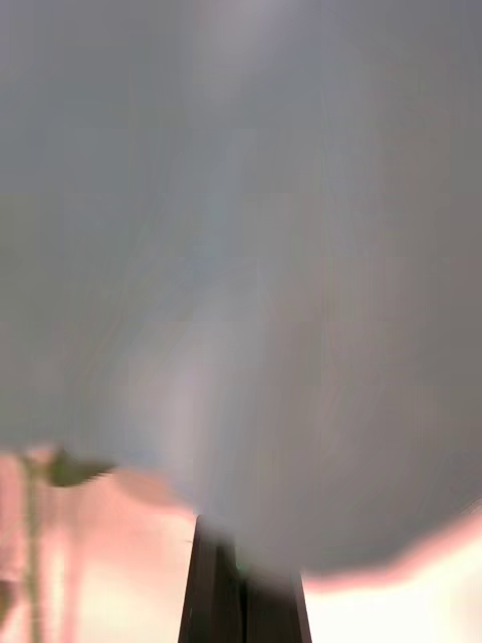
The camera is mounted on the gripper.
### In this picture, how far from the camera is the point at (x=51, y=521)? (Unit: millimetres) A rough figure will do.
242 mm

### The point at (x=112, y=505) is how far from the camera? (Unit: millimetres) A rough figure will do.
225 mm

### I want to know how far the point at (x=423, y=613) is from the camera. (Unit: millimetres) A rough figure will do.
154 mm

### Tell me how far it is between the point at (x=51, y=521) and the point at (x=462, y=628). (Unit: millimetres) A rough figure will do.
221 mm

